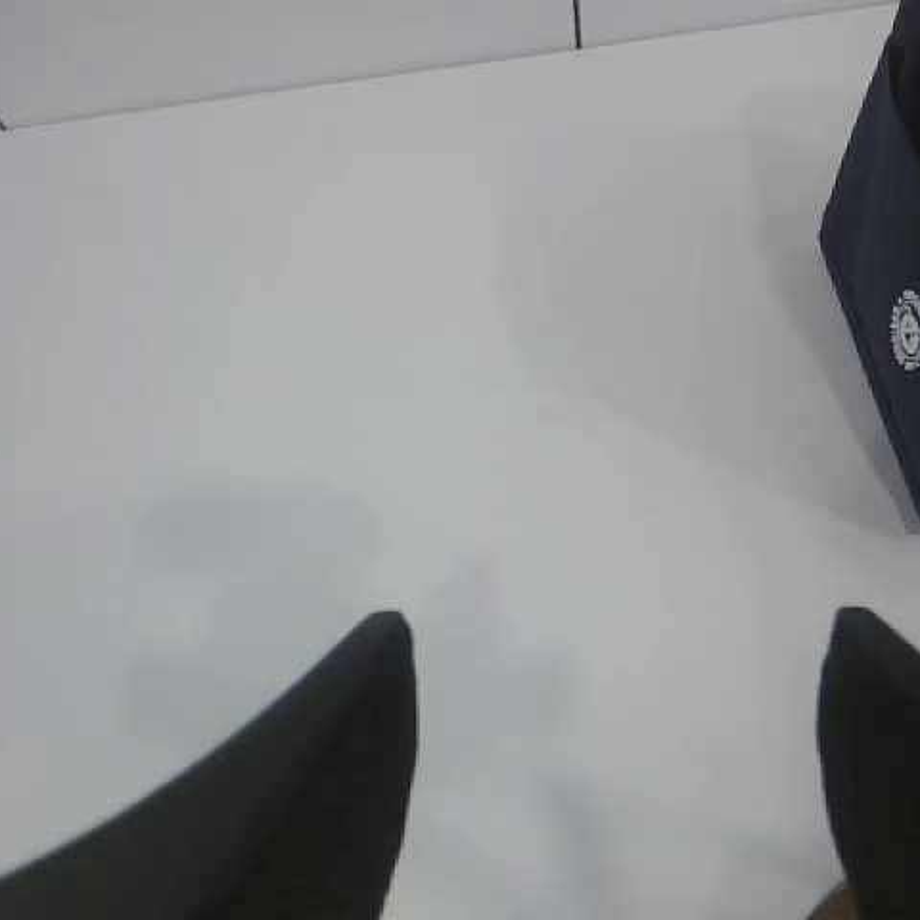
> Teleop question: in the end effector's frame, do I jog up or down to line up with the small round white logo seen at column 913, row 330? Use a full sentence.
For pointing at the small round white logo seen at column 913, row 330, the required vertical shift in the gripper's own frame is down.
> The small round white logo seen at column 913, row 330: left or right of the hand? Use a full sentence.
The side of the gripper that the small round white logo seen at column 913, row 330 is on is the right.
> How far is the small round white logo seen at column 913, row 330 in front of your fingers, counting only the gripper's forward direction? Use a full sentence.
The remaining forward travel before the fingers are even with the small round white logo seen at column 913, row 330 is 0.293 meters.
